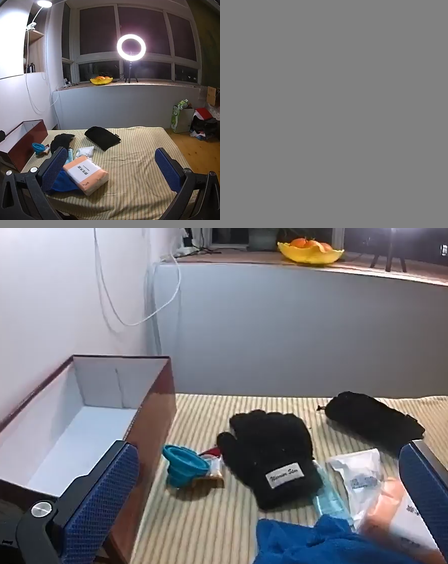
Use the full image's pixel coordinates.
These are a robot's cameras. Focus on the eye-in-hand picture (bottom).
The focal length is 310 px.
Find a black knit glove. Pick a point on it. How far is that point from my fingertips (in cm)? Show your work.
Where the fingertips would meet: at (270, 433), depth ≈ 13.1 cm
Black knit glove: at (271, 458), depth ≈ 36.2 cm
Forward = object depth − fingertip depth = 36.2 − 13.1 = 23.1 cm
Right of the fingertips ≈ 0.1 cm
Down from the fingertips ≈ 9.5 cm
Total distance = √(forward² + right² + down²) = √(23.1² + 0.1² + 9.5²) = 25.0 cm
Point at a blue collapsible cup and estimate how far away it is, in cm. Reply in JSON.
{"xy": [183, 466], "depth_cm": 32.7}
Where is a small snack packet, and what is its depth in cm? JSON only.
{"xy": [215, 471], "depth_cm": 36.0}
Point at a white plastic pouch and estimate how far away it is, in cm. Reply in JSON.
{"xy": [356, 471], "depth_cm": 36.3}
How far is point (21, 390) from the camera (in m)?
0.32
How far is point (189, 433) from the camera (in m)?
0.45
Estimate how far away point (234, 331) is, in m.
0.88
